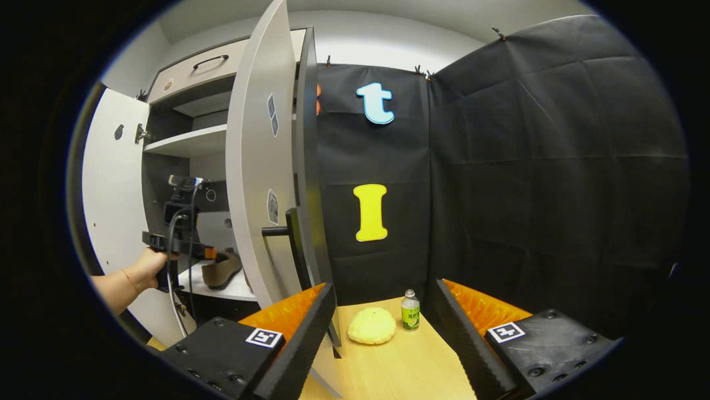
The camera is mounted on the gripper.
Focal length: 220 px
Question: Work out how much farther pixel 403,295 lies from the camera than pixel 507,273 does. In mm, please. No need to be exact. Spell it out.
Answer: Five hundred thirty-three millimetres

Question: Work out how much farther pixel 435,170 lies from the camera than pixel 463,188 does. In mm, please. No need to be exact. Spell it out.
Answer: One hundred ninety-three millimetres

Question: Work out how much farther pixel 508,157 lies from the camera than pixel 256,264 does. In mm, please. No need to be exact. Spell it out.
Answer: Four hundred sixty-five millimetres

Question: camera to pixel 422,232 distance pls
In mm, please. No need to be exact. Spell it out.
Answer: One thousand one hundred forty-six millimetres

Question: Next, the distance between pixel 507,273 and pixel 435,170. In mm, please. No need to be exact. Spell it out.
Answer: Seven hundred twenty-one millimetres

